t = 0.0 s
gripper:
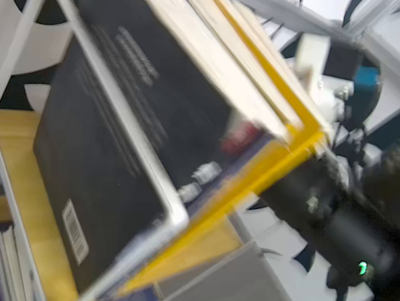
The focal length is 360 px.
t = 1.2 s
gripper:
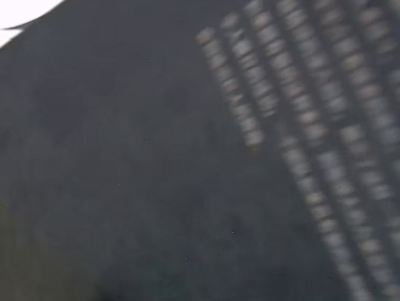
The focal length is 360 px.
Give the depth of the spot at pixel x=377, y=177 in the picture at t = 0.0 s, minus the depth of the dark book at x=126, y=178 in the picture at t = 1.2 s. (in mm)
244 mm
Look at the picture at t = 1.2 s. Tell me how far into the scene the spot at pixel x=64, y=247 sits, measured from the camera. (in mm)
89 mm
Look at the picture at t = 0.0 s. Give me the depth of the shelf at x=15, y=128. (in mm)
330 mm
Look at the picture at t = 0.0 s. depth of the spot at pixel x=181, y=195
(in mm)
194 mm
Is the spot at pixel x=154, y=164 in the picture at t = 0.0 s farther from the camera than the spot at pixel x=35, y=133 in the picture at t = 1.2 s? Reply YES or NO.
YES
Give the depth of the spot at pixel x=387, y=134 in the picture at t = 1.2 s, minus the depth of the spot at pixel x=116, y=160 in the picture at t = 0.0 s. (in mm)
-146 mm
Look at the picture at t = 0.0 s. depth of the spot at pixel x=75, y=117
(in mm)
255 mm
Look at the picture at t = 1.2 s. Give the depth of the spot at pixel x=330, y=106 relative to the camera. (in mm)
76 mm
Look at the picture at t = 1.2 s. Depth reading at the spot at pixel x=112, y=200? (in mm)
85 mm
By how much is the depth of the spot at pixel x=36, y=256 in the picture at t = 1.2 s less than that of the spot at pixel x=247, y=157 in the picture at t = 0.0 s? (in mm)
91 mm
